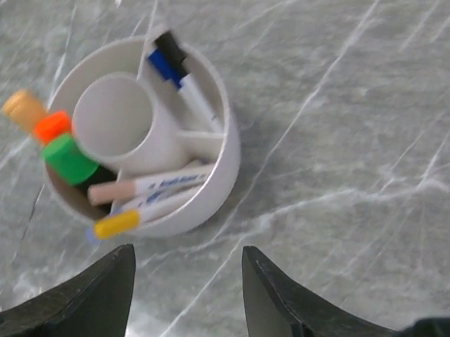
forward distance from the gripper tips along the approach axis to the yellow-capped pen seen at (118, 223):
7 cm
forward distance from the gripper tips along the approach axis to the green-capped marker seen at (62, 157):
11 cm
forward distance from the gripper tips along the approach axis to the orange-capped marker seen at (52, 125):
13 cm
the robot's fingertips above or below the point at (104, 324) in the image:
above
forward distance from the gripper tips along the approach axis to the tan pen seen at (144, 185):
10 cm
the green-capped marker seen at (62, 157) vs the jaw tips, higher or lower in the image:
higher
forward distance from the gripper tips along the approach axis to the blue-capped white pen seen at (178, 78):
18 cm
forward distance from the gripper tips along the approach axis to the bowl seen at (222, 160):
11 cm
